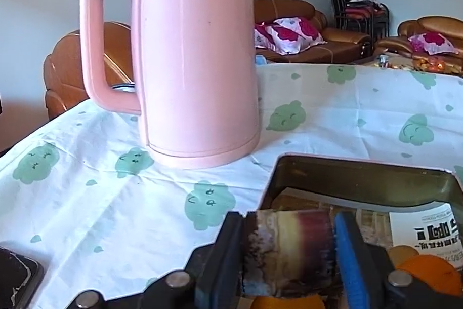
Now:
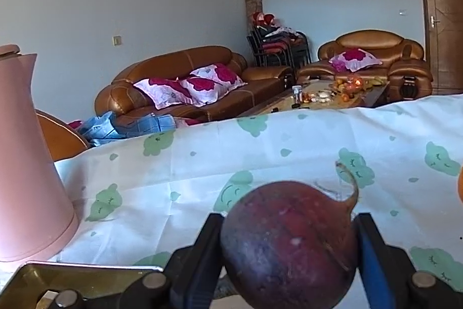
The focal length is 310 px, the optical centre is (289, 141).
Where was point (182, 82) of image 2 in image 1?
[267, 28]
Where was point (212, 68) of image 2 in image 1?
[296, 20]
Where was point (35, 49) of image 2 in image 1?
out of view
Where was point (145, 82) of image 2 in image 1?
hidden
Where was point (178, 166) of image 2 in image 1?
[363, 98]
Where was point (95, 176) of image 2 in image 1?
[273, 90]
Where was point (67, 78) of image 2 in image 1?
hidden
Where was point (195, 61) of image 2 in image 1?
[280, 10]
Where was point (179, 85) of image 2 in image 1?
[264, 31]
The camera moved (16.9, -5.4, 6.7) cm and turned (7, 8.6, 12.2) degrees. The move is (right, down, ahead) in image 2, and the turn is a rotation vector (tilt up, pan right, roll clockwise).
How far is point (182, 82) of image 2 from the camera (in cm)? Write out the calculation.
Match in image 1: (267, 28)
Lens distortion: too large to triangulate
Estimated depth ≈ 256.8 cm
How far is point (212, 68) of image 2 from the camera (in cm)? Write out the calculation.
Match in image 1: (296, 20)
Lens distortion: too large to triangulate
Estimated depth ≈ 303.1 cm
